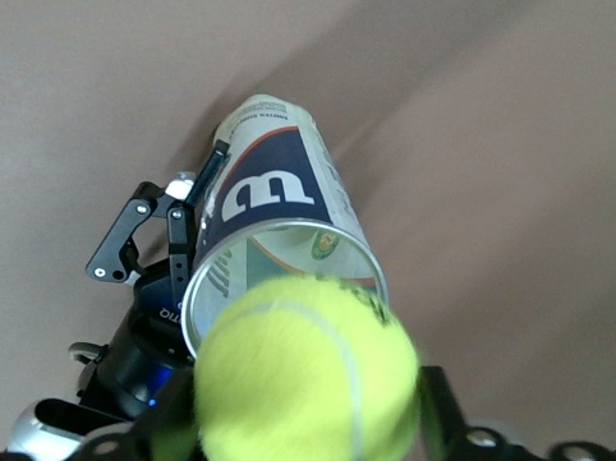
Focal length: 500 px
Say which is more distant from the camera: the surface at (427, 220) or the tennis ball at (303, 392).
the surface at (427, 220)
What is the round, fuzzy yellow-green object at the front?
A tennis ball
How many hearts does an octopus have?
An octopus has three hearts.
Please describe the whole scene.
A yellow-green tennis ball is close to the camera, in front of the open end of a clear can with a white and dark blue label. A black robotic gripper is beside the can on the left, and parts of another black gripper show at the bottom edge. The background is a plain greyish-beige surface with soft shadows.
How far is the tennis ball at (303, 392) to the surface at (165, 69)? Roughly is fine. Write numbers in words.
ten inches
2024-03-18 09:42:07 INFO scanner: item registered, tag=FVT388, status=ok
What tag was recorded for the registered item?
The recorded tag was FVT388.
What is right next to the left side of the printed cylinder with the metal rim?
A black robotic gripper
